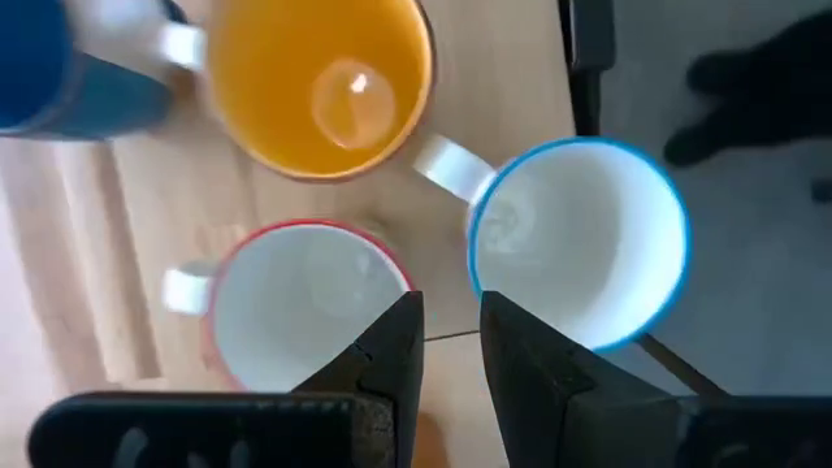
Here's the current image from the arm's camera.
Is the orange mug @ 319,78 at a distance of less than 33 cm from the tips of the gripper fingers? Yes or no?

Yes.

